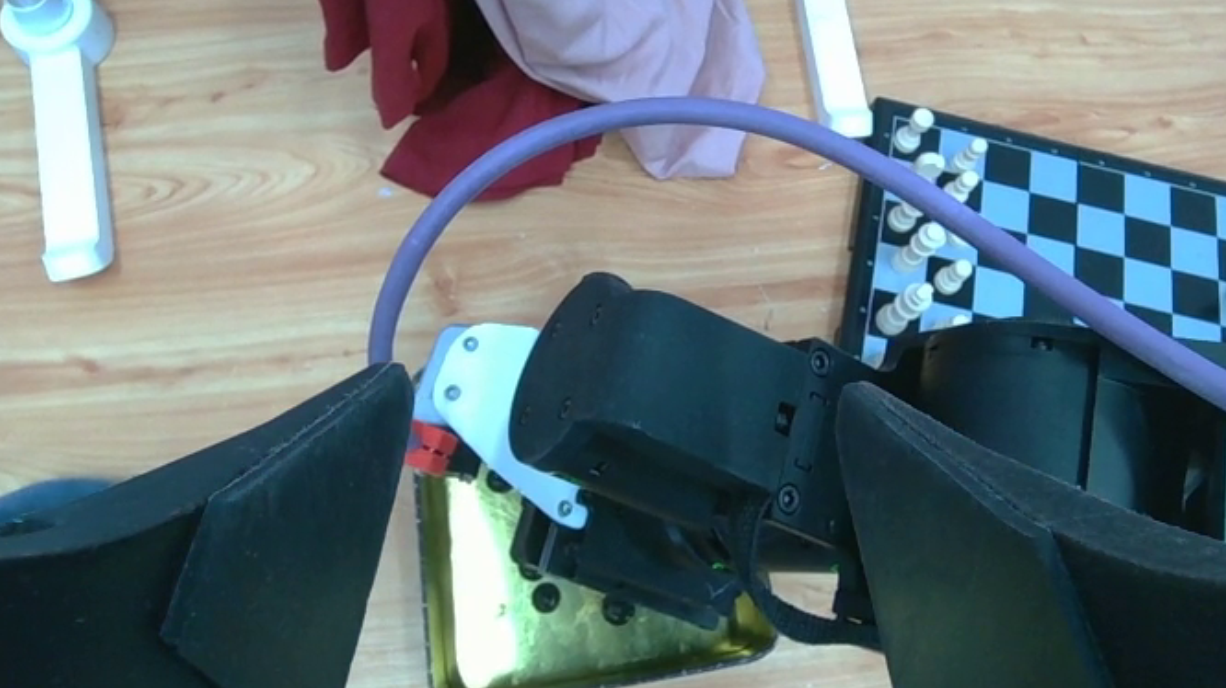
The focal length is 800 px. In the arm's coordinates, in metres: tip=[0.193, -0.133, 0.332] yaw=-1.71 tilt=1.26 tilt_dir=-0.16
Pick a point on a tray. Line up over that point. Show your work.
Tray: pixel (475, 619)
Going straight down, the gripper lands at: (608, 443)
Gap right in the picture ≈ -0.055 m
Gap up in the picture ≈ -0.042 m
Picture right, in the arm's axes = (cos(yaw), sin(yaw)) = (cos(-1.71), sin(-1.71)) = (-0.139, -0.990)
Picture up, in the arm's axes = (-sin(yaw), cos(yaw)) = (0.990, -0.139)
Move = gap right × picture right + gap up × picture up = -0.055 × (-0.139, -0.990) + (-0.042) × (0.990, -0.139) = (-0.034, 0.060) m
Target = tip + move = (0.193, -0.133) + (-0.034, 0.060) = (0.159, -0.073) m
Distance to move = √((-0.034)² + 0.060²) = 0.069 m
Lined up before moving (within 0.02 m)? 0.069 ≥ 0.02, so no
